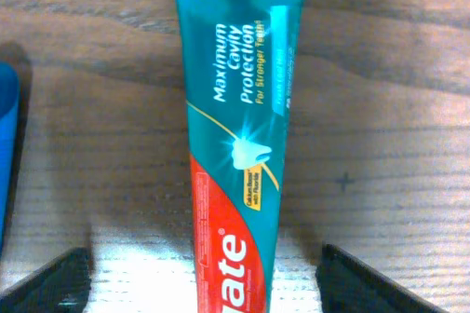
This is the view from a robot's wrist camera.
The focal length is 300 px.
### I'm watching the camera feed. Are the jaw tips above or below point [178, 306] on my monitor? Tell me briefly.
In the photo, the jaw tips are above point [178, 306].

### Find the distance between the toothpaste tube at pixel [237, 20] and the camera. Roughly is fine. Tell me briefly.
Maybe 7 centimetres.

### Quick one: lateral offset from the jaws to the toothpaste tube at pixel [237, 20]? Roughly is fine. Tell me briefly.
Probably 1 centimetre right.

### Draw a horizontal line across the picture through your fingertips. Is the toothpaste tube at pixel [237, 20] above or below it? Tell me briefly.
In the picture, the toothpaste tube at pixel [237, 20] is above the fingertips.

